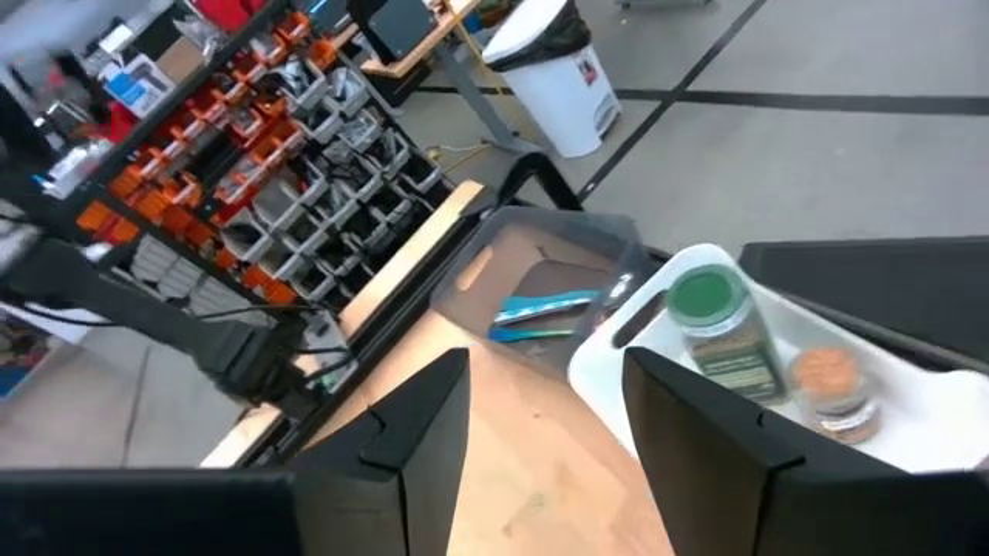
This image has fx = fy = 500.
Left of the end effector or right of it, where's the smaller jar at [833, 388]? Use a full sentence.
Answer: The smaller jar at [833, 388] is positioned to the gripper's right.
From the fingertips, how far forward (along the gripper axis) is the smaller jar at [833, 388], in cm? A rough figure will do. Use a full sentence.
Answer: The approach depth from the fingertips to the smaller jar at [833, 388] is about 13cm.
